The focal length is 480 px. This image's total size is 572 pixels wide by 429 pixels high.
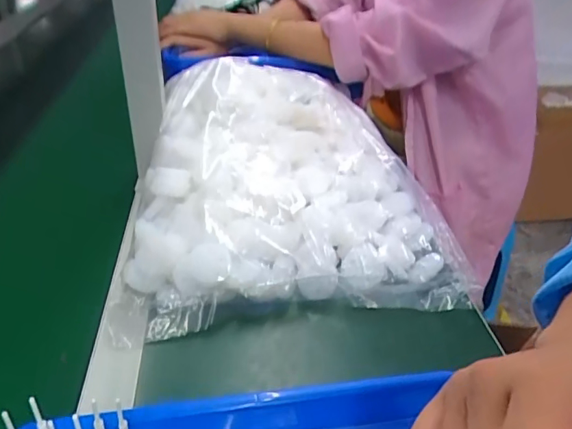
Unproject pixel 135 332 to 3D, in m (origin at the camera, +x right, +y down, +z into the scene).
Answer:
(-0.122, 0.096, 0.391)

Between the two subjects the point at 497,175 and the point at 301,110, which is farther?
the point at 497,175

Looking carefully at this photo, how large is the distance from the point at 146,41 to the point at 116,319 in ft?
0.905

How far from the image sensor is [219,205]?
1.458 feet

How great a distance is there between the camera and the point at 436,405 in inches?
9.75

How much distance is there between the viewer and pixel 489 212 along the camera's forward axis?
930mm

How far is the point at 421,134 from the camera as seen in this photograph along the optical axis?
0.880 m

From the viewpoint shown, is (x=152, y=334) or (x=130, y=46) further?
(x=130, y=46)

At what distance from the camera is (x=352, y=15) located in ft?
2.603

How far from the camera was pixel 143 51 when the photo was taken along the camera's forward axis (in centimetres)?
49.5

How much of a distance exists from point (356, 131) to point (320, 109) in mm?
49

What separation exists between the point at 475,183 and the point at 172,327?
2.330 feet

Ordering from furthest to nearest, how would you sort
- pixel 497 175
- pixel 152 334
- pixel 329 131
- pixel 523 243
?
pixel 523 243 → pixel 497 175 → pixel 329 131 → pixel 152 334

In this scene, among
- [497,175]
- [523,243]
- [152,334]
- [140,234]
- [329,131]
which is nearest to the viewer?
[152,334]

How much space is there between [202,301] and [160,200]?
119 millimetres

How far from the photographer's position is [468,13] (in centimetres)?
80.1

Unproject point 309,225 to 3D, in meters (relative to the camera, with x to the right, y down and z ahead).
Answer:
(0.022, 0.010, 0.448)

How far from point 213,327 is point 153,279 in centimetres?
6.8

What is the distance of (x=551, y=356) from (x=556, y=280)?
0.383ft

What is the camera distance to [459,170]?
3.001ft

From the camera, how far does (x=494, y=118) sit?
907mm

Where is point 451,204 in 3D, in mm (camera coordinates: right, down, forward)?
(314, -19, 919)

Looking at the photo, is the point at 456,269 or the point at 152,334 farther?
the point at 456,269
